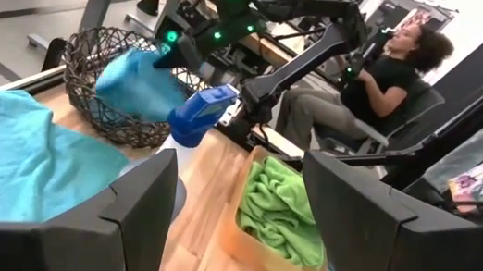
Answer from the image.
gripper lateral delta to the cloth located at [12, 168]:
30.2 centimetres left
